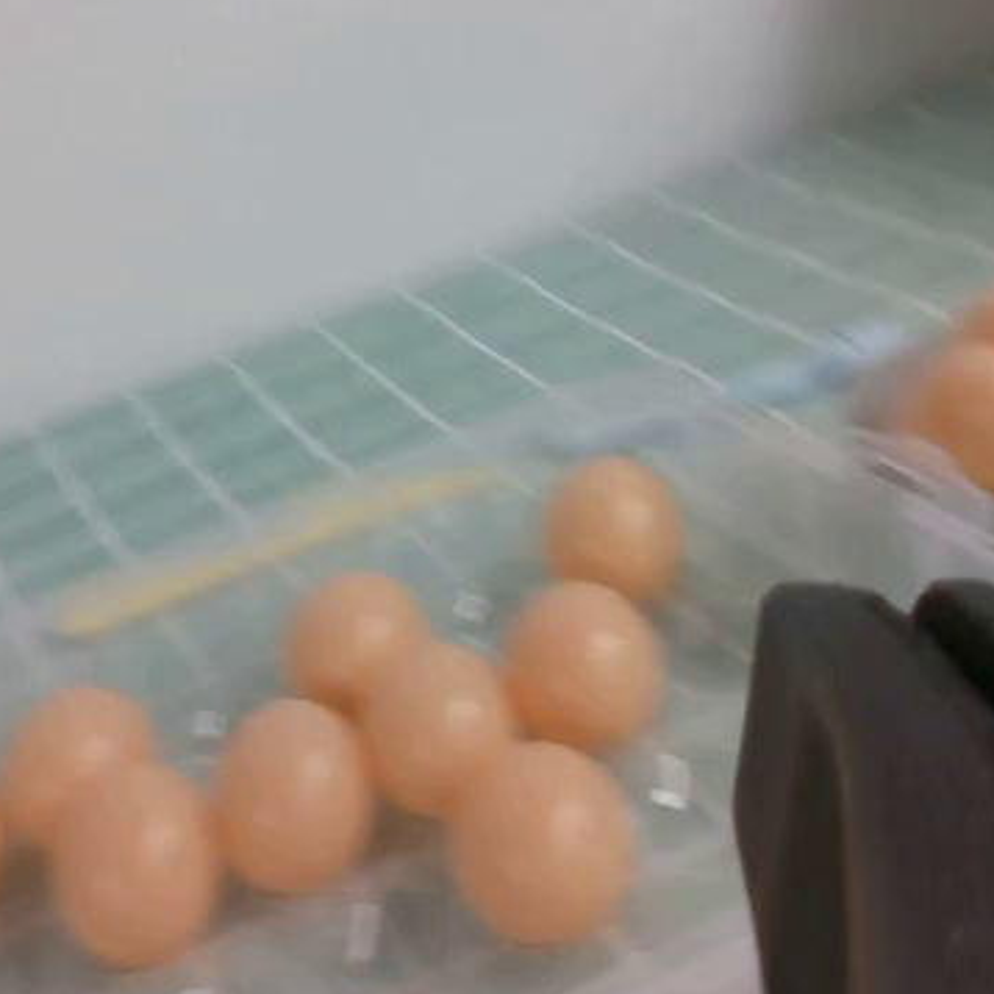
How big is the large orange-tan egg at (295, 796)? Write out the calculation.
Physical span ≈ 4.9 cm
Edges: (295, 701), (295, 892)
Span in the image = 892 − 701 = 191 px
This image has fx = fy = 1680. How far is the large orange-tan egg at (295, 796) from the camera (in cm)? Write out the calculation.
Depth = focal length × physical span / span in the image = 1680 × 4.9 / 191 = 43.1 cm
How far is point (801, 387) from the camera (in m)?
0.614
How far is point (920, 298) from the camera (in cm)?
65.4
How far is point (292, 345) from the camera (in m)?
0.771
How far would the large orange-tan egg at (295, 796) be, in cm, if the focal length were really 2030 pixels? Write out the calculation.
Depth = focal length × physical span / span in the image = 2030 × 4.9 / 191 = 52.1 cm
